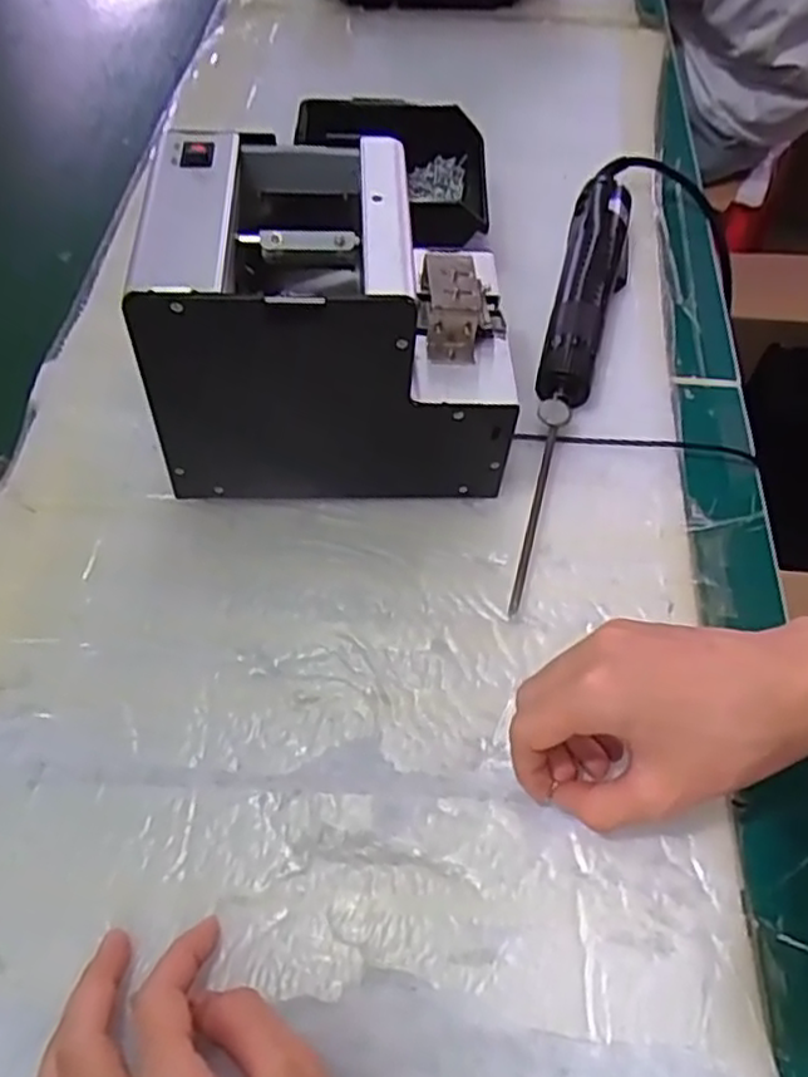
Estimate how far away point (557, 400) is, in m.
0.484
